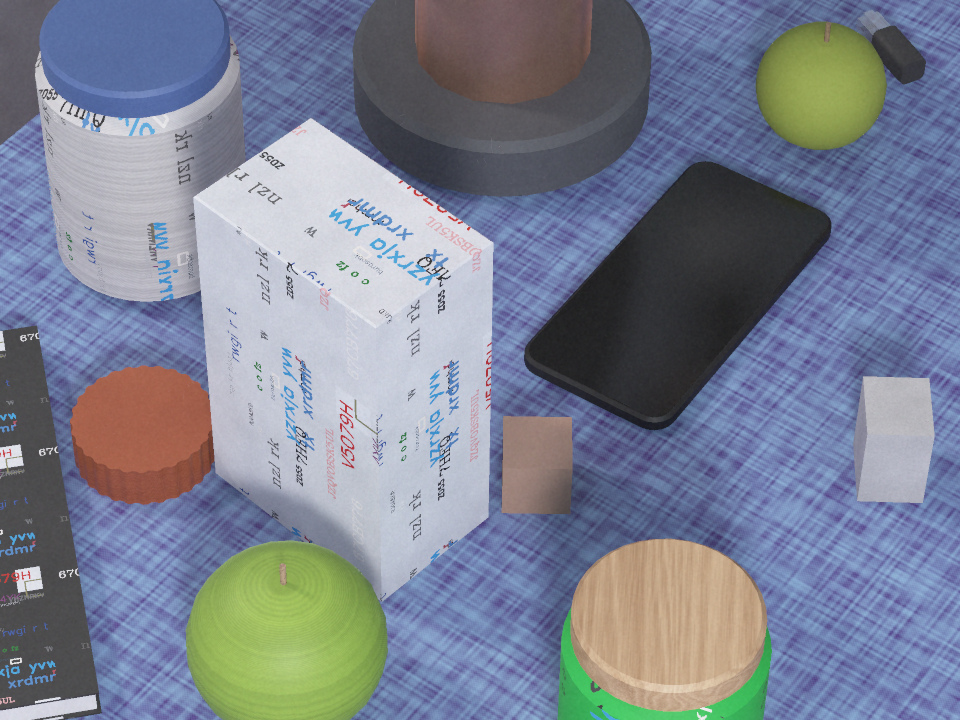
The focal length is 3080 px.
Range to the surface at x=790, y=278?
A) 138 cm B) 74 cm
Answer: A) 138 cm
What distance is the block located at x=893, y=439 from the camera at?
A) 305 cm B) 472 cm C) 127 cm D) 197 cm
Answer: C) 127 cm
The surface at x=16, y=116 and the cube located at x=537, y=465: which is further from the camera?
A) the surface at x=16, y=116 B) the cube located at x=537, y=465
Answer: A) the surface at x=16, y=116
